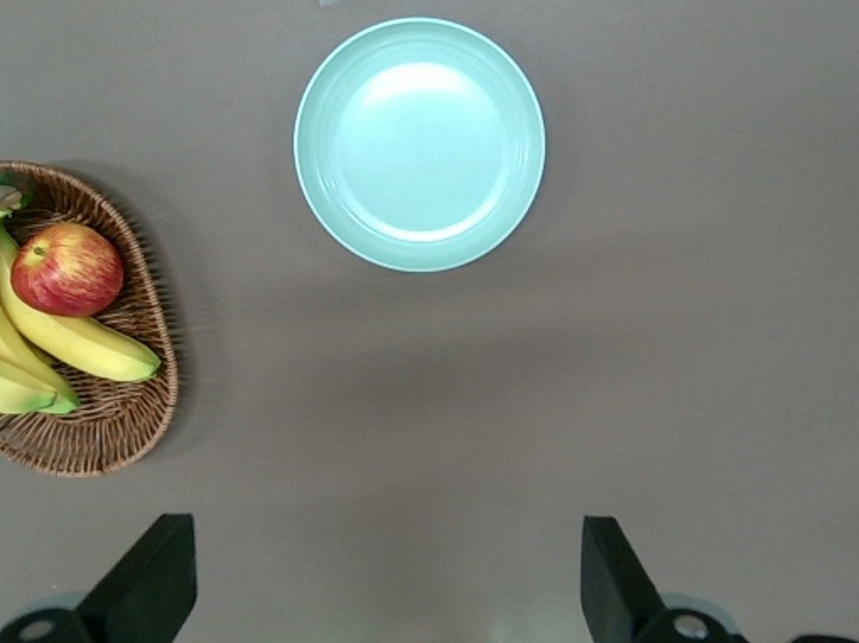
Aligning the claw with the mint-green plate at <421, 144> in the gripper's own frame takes 1 mm to the right and 142 mm up.
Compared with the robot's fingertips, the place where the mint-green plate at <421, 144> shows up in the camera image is higher.
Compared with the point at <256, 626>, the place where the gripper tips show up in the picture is higher.
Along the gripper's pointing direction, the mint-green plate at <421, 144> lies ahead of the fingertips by 381 mm.
